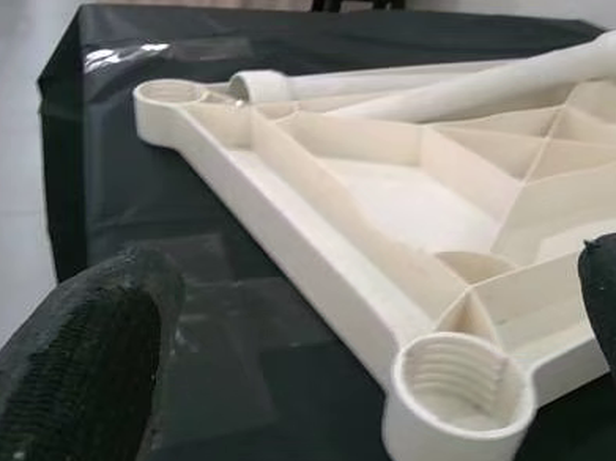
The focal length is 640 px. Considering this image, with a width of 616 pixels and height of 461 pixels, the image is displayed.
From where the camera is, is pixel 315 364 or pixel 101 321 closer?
pixel 101 321

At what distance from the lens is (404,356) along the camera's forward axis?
0.262m

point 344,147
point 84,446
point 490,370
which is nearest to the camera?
point 84,446

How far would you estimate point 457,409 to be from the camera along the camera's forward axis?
0.263 meters

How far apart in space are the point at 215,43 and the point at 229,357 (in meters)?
0.493

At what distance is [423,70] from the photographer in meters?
0.609

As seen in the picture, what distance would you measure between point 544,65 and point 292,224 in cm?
39.5

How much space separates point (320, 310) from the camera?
33.2 centimetres

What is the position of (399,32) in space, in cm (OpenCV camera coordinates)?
(12.2, -26.5, 84.5)

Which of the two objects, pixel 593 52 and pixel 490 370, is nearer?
pixel 490 370

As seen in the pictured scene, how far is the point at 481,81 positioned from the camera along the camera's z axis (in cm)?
58.6

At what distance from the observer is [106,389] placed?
74 mm

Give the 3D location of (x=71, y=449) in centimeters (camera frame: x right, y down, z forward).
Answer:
(-2.4, 2.2, 6.7)

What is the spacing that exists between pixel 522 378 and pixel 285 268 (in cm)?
14.8

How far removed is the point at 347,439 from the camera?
0.889 feet

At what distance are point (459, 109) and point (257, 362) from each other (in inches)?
14.13

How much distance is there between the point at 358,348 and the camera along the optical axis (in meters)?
0.306

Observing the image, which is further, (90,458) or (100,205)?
(100,205)

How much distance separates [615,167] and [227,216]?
0.946 feet

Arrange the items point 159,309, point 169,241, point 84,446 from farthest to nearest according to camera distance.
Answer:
point 169,241 → point 159,309 → point 84,446

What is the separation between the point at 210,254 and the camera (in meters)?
0.378

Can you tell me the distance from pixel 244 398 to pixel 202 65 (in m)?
0.435

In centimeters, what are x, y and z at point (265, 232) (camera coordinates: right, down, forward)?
(-2.5, 0.1, 37.8)
